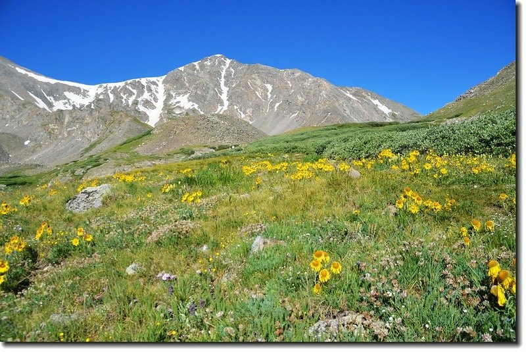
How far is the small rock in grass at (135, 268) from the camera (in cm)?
490.4
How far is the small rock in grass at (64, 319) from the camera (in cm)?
362.5
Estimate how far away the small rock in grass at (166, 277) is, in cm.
440.2
